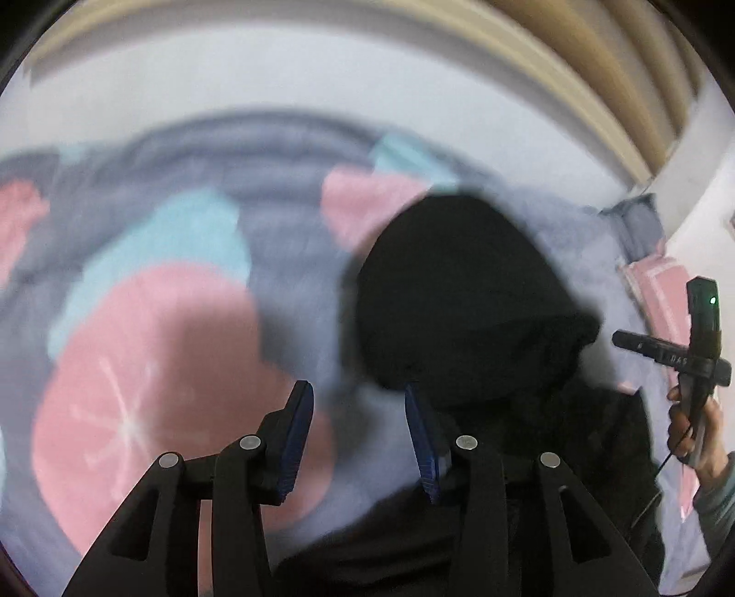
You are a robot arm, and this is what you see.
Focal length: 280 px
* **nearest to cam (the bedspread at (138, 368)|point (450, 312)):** bedspread at (138, 368)
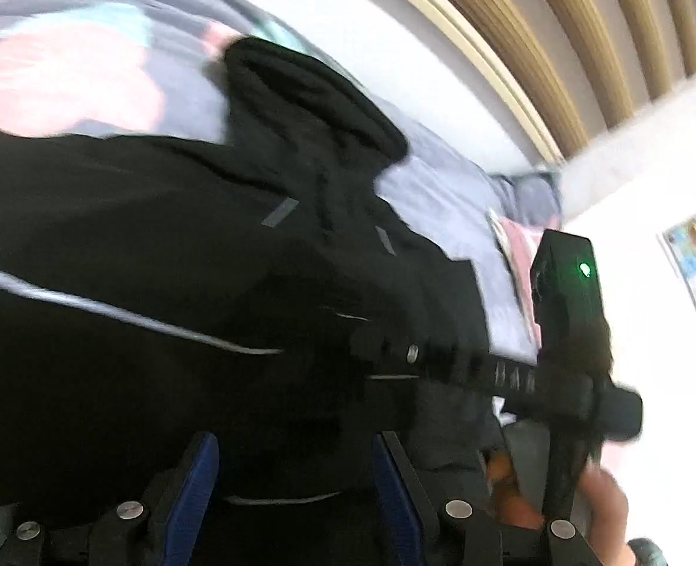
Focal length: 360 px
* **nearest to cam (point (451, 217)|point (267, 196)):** point (267, 196)
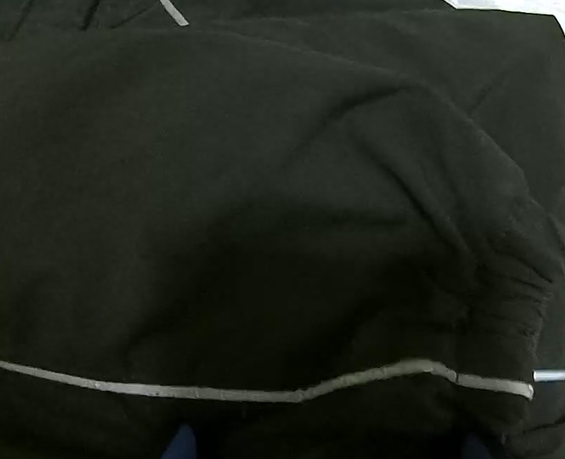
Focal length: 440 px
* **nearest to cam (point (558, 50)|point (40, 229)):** point (40, 229)
